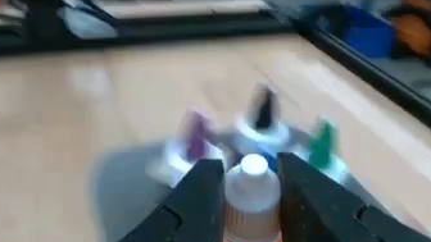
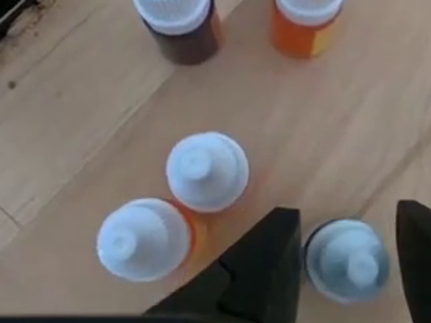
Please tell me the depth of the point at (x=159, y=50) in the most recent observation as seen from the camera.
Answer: It's roughly 144 millimetres from the lens.
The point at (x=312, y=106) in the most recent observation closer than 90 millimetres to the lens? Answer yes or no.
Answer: No.
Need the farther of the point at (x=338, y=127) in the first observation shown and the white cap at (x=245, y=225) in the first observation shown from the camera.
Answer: Farther: the point at (x=338, y=127) in the first observation shown
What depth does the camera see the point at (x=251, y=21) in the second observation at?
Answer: About 142 millimetres from the camera.
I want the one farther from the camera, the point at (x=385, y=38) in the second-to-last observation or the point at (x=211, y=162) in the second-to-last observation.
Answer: The more distant is the point at (x=385, y=38) in the second-to-last observation.
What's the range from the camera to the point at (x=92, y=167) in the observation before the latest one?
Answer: Roughly 342 millimetres.
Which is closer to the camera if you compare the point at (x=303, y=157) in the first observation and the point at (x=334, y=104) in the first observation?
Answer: That would be the point at (x=303, y=157) in the first observation.
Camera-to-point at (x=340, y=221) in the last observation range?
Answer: It's 110 millimetres away.
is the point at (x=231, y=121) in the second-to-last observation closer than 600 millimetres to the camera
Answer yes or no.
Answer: Yes.
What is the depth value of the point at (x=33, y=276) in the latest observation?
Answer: About 140 millimetres.
